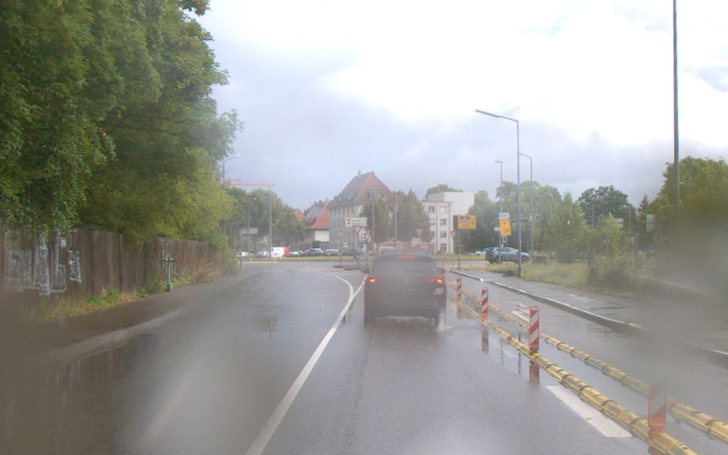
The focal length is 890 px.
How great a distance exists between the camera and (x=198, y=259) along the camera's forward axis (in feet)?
160

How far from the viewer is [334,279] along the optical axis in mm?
18289

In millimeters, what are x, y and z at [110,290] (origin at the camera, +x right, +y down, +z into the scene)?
(-7615, 1794, 27028)

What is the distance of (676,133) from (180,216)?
49.2 feet

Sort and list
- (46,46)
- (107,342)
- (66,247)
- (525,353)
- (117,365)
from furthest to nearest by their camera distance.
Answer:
1. (117,365)
2. (66,247)
3. (107,342)
4. (525,353)
5. (46,46)

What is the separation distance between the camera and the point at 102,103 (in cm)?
1372

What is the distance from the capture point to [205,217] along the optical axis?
3013 centimetres

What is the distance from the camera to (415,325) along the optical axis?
59.8ft

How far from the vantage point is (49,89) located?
12.8m

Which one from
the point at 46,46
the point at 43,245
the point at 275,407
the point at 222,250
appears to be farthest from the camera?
the point at 222,250

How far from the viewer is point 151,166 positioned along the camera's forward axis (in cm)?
2148

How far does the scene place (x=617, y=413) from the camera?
8.40 meters

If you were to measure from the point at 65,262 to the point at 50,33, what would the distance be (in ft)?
41.4

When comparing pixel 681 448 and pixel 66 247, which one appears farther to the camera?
pixel 66 247

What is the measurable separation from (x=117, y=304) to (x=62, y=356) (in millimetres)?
11672

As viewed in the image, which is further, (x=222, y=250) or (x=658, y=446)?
(x=222, y=250)

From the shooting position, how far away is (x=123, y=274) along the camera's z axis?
29.1 metres

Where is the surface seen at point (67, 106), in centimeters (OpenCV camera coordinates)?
(-427, -165, 1303)

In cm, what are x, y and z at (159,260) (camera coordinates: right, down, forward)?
(-822, 129, 3622)

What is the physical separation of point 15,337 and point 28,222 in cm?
280

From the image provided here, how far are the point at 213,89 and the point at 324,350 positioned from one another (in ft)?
30.4

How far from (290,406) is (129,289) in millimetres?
21513

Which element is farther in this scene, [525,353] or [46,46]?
[525,353]
